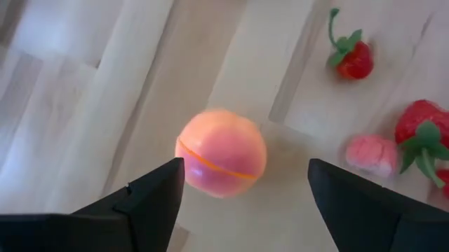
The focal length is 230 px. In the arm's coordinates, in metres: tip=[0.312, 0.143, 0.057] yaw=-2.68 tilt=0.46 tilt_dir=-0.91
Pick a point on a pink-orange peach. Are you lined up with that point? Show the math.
Pink-orange peach: at (221, 152)
Where the gripper would land: (247, 165)
Offset right in the image ≈ -0.015 m
Offset up in the image ≈ 0.008 m
Image right, in the arm's axes = (cos(yaw), sin(yaw)) = (cos(-2.68), sin(-2.68)) = (-0.895, -0.445)
Image up, in the arm's axes = (-sin(yaw), cos(yaw)) = (0.445, -0.895)
Move = offset right × image right + offset up × image up = -0.015 × (-0.895, -0.445) + 0.008 × (0.445, -0.895) = (0.017, 0.000) m
Target = tip + move = (0.312, 0.143) + (0.017, 0.000) = (0.329, 0.143) m
Distance to move = √(0.017² + 0.000²) = 0.017 m
Lined up (within 0.02 m)? 0.017 < 0.02, so yes
